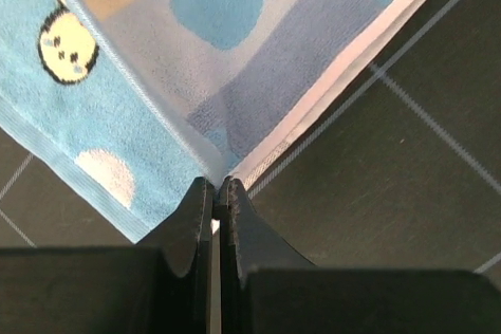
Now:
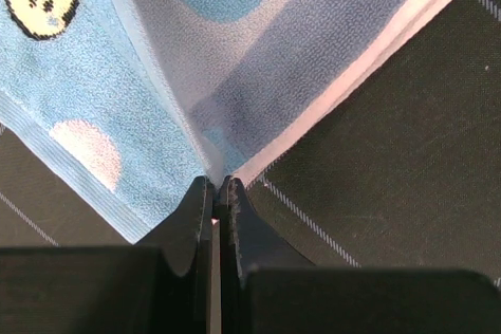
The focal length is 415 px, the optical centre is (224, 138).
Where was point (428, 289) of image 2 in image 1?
on the gripper
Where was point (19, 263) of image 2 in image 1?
on the gripper
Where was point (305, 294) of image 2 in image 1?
on the gripper
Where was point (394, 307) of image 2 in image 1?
on the gripper
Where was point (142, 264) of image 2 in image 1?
on the gripper
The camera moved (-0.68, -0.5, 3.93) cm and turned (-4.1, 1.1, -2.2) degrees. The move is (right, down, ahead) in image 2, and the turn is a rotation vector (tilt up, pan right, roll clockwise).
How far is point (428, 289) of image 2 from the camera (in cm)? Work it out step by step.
In image 1: it moves with the camera, so can't triangulate
Depth by eye ≈ 3.3 cm
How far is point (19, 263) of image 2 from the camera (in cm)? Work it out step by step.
In image 1: it moves with the camera, so can't triangulate
Depth by eye ≈ 3.4 cm
